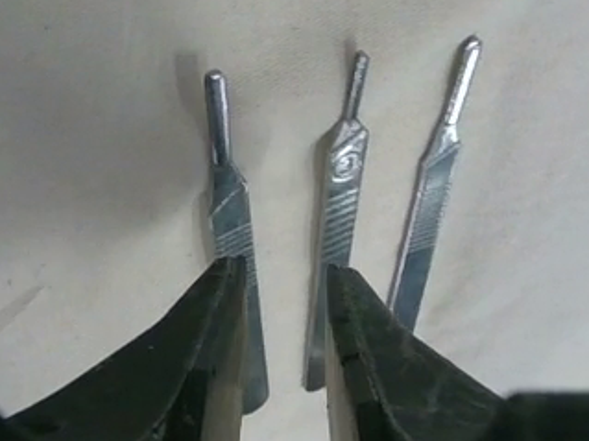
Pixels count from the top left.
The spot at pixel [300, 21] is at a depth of 142 millimetres.
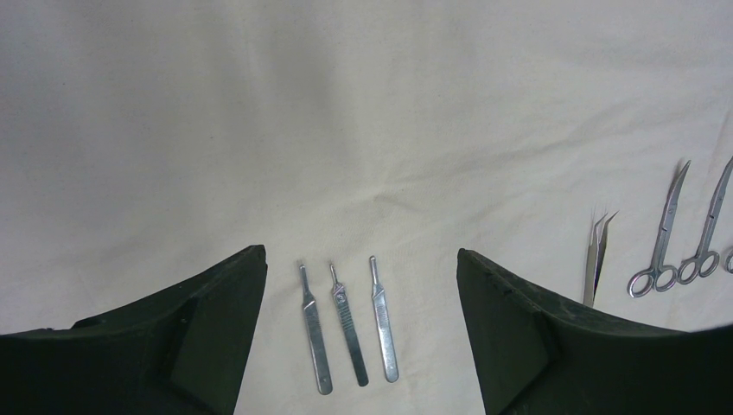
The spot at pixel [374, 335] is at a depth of 289 millimetres.
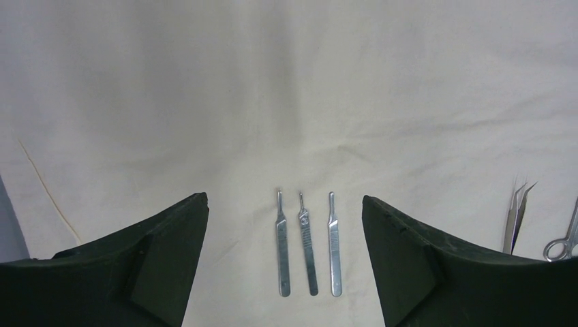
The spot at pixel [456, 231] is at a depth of 304 millimetres.
